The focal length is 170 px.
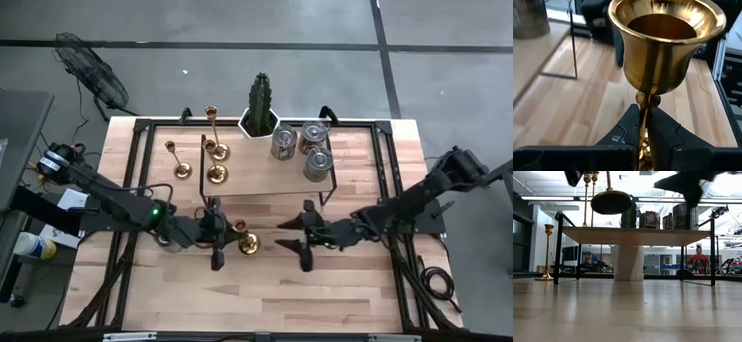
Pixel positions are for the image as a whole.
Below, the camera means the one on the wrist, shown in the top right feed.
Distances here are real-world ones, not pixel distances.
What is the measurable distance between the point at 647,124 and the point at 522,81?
207mm

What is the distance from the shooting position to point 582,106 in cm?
39.0

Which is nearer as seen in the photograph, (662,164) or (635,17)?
(662,164)

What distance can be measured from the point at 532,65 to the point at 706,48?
0.562 meters

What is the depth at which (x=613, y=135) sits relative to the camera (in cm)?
6.5

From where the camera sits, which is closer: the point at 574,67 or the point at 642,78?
the point at 642,78

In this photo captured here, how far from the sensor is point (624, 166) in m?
0.035

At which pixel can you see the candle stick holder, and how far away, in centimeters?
[667, 41], 6.2 centimeters

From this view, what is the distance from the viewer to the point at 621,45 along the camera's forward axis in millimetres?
202

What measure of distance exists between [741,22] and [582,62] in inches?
145.27

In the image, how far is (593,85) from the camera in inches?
17.63

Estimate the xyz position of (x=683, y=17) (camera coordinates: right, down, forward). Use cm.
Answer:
(3.0, -3.7, 8.9)

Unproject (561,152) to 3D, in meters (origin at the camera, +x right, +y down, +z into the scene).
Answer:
(-0.014, 0.014, 0.034)

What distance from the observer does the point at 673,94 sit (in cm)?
46.3

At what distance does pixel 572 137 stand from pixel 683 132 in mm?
308

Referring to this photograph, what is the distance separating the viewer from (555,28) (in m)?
0.350

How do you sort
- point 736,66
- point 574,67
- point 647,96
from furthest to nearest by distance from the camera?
point 736,66, point 574,67, point 647,96

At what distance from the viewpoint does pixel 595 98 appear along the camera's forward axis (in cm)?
41.5
